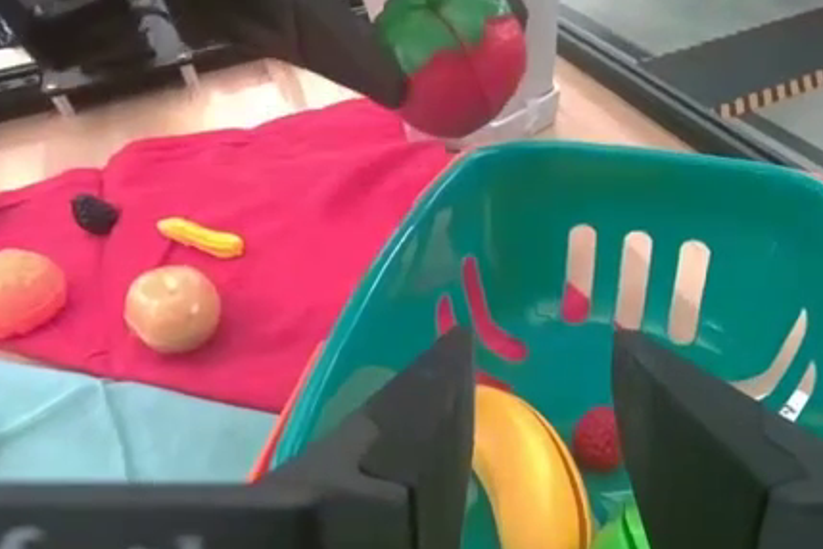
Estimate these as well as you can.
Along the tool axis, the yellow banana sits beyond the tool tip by 8.9cm.
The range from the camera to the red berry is 26.2cm.
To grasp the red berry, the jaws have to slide right.
